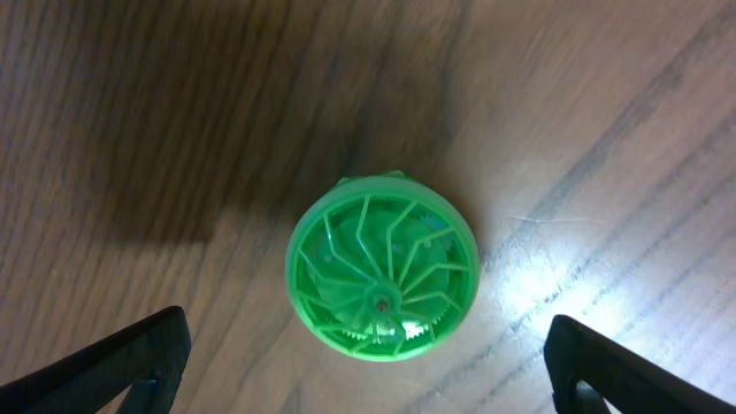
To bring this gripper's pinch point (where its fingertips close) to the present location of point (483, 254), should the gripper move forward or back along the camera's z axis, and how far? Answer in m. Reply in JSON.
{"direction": "forward", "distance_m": 0.024}

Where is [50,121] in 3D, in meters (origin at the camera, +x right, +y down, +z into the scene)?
(-0.099, -0.026, 0.116)

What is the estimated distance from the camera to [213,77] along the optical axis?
0.361ft

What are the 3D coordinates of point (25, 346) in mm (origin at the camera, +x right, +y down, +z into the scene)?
(-126, 53, 138)

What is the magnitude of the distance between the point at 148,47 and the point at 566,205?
0.13 meters

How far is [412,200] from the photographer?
0.09m

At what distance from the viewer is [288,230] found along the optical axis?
0.12m

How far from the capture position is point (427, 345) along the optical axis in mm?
101

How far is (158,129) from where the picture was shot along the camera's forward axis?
0.376ft

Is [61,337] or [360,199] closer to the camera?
[360,199]

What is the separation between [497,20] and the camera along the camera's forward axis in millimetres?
102

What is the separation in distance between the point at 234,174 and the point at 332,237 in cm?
4.4

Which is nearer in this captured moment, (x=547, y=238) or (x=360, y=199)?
(x=360, y=199)

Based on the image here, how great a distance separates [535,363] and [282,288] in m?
0.09

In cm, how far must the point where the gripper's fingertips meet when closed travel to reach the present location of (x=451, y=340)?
4.6

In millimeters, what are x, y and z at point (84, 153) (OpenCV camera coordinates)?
(-89, -17, 118)

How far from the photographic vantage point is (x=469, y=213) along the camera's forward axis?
116 mm

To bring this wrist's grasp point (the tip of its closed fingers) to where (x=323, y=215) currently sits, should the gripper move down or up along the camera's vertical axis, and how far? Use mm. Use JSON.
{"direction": "up", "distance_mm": 32}

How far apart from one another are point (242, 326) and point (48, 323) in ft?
0.24

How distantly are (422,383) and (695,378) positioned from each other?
0.301 feet

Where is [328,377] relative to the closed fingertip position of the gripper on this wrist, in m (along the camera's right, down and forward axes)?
(-0.013, 0.027, 0.039)

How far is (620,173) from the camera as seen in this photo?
0.362 ft

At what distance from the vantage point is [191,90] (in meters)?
0.11

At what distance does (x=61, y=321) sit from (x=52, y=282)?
0.01 m
